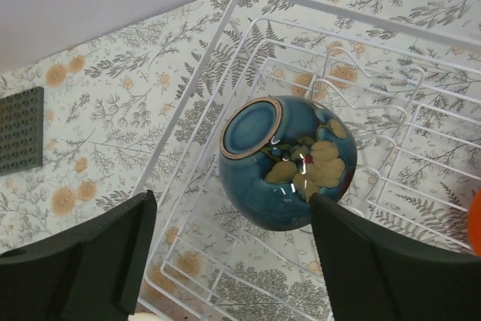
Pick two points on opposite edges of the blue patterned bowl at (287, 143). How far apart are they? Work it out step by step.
Real span ≈ 10.8 cm
Opposite edges: (230, 200), (336, 116)
Apparent span = √((336 − 230)² + (200 − 116)²) = 135 px
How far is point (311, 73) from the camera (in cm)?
35.4
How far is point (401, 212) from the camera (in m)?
0.298
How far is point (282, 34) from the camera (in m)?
0.376
